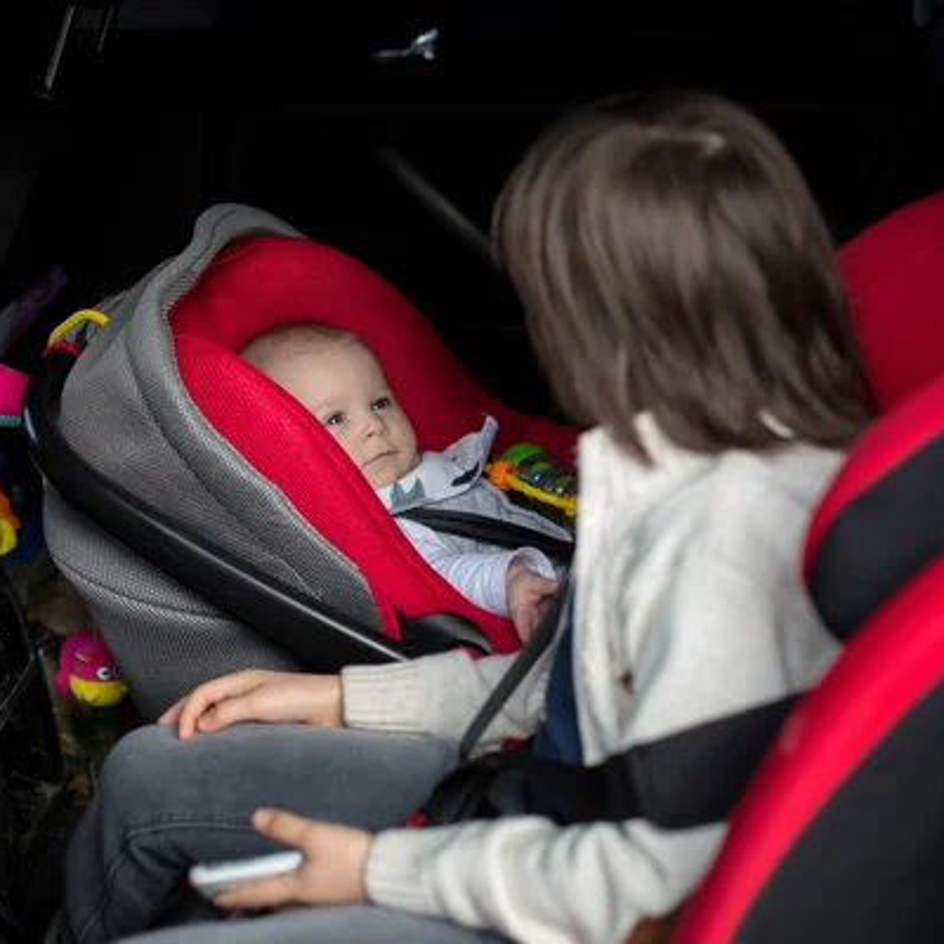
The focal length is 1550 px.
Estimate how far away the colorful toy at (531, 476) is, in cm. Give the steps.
Opposite edges: (486, 465), (576, 508)
Actual size ≈ 13.3 cm
Apparent size = √((576 − 486)² + (508 − 465)²) = 100 px
Depth = focal length × actual size ÷ apparent size = 1550 × 13.3 ÷ 100 = 206.2 cm
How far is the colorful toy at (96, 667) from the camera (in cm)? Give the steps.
Opposite edges: (72, 632), (109, 707)
Actual size ≈ 10.8 cm
Apparent size = √((109 − 72)² + (707 − 632)²) = 84 px
Depth = focal length × actual size ÷ apparent size = 1550 × 10.8 ÷ 84 = 199.3 cm
